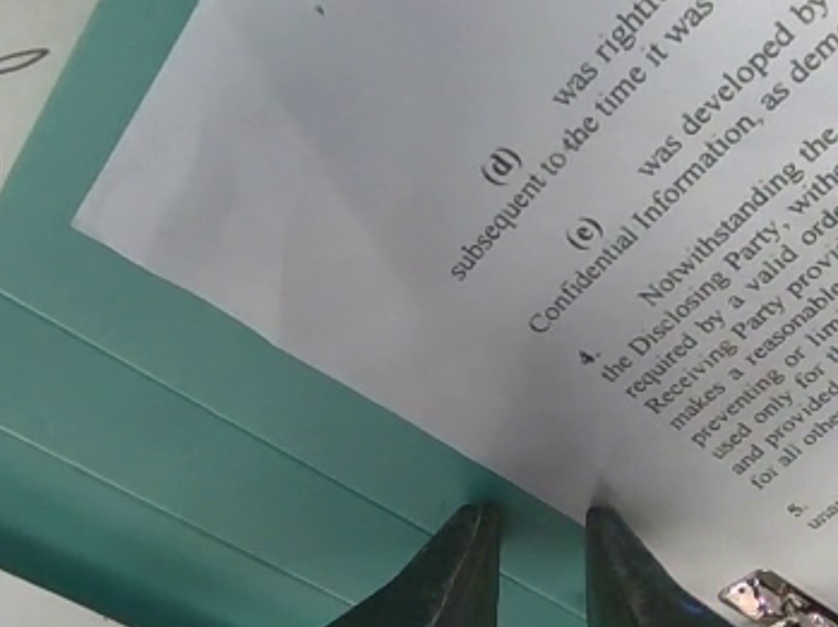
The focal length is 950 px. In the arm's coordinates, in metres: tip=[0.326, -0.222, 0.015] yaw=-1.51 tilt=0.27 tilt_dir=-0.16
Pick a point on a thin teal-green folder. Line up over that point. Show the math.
Thin teal-green folder: at (90, 433)
Spot straight below the gripper: (538, 525)
Gap right in the picture: about -0.065 m
Gap up in the picture: about 0.019 m
Picture right, in the arm's axes = (cos(yaw), sin(yaw)) = (cos(-1.51), sin(-1.51)) = (0.061, -0.998)
Picture up, in the arm's axes = (-sin(yaw), cos(yaw)) = (0.998, 0.061)
Move = gap right * picture right + gap up * picture up = -0.065 * (0.061, -0.998) + 0.019 * (0.998, 0.061) = (0.015, 0.066) m
Target = tip + move = (0.326, -0.222) + (0.015, 0.066) = (0.341, -0.156) m
Length of the move = sqrt(0.015^2 + 0.066^2) = 0.068 m
Lined up before moving (within 0.02 m)? 0.068 >= 0.02, so no
